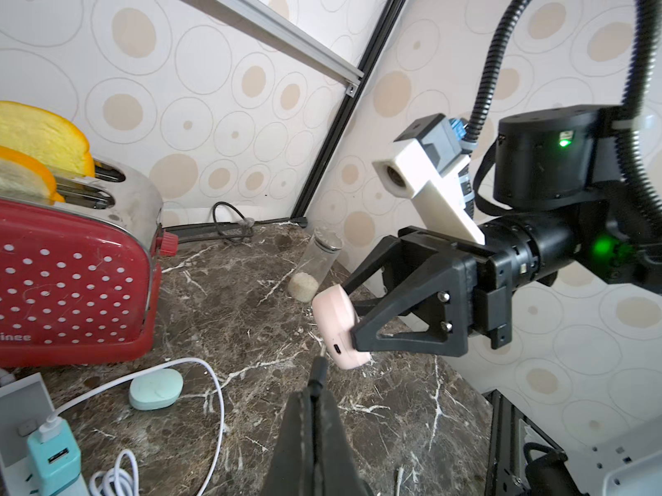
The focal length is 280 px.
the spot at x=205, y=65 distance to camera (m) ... 0.478
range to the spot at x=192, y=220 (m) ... 0.670
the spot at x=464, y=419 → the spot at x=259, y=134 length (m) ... 0.746
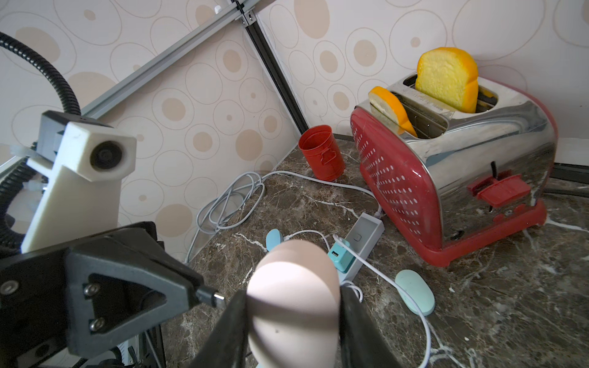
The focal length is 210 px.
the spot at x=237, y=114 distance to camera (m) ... 0.688
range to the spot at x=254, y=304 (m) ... 0.085
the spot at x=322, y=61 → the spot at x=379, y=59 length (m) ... 0.165
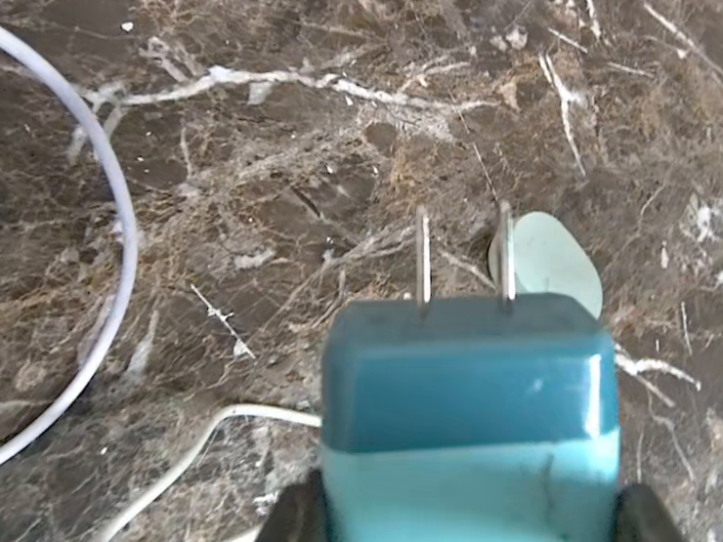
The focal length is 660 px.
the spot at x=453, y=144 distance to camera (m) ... 0.321
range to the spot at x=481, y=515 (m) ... 0.091
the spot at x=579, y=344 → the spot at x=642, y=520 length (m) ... 0.021
